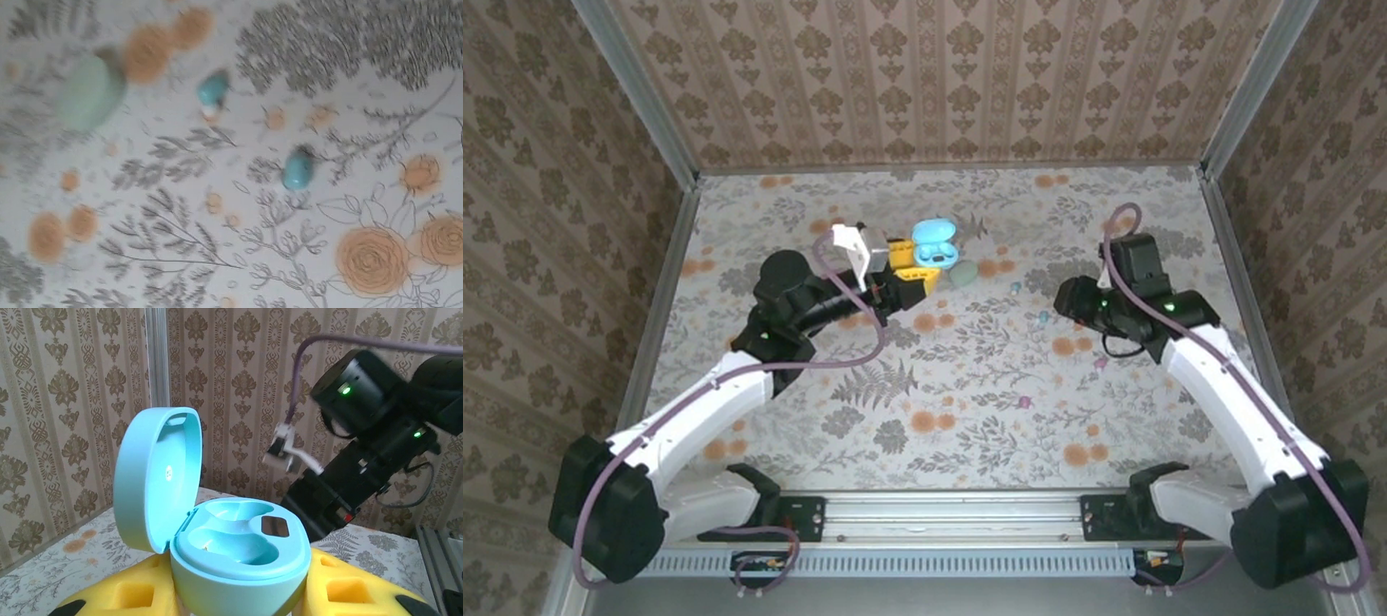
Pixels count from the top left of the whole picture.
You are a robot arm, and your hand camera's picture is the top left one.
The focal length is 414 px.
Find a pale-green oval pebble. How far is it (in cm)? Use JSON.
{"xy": [92, 90], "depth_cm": 30.2}
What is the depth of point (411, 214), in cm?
22.8
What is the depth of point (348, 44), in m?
0.25
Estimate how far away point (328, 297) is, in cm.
24.4
